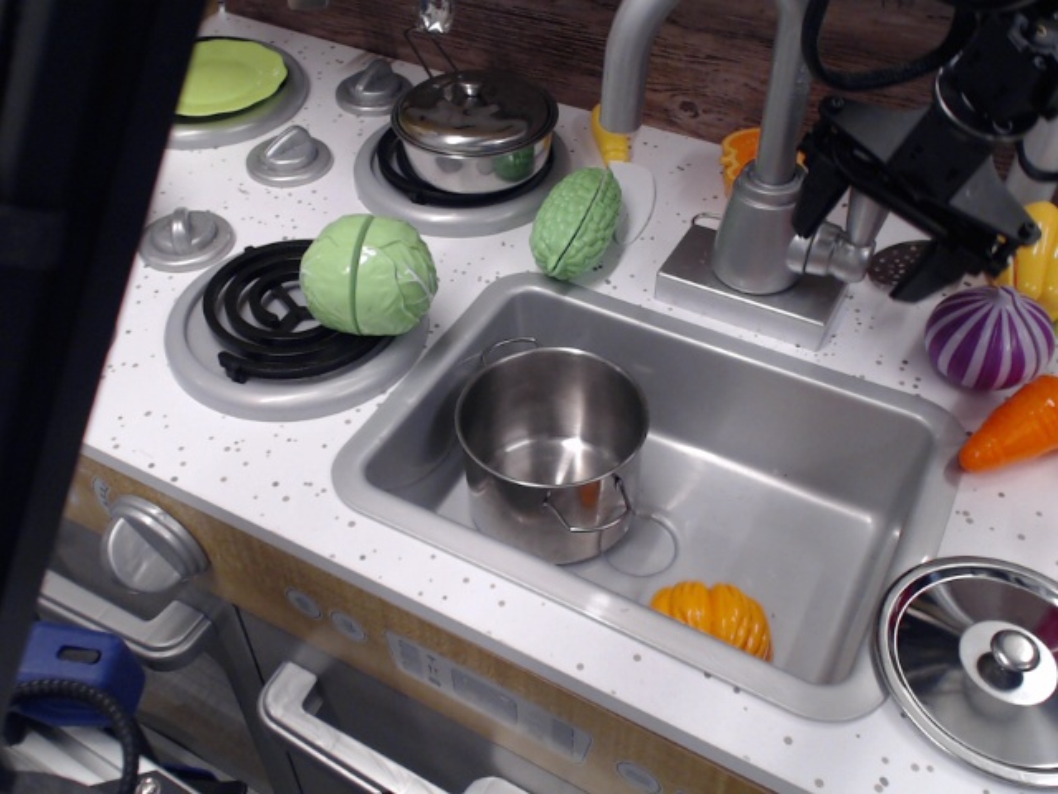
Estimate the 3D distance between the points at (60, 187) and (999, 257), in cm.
39.0
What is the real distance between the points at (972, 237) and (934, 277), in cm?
2.4
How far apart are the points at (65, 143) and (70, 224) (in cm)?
1.1
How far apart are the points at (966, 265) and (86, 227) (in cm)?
37.5
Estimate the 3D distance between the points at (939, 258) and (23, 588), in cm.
37.7
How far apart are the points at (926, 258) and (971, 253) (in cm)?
3.1
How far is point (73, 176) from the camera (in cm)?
12.8
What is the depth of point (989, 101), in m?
0.358
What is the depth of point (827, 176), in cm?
42.8
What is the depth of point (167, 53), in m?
0.127
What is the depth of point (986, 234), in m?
0.415
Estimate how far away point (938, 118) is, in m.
0.377
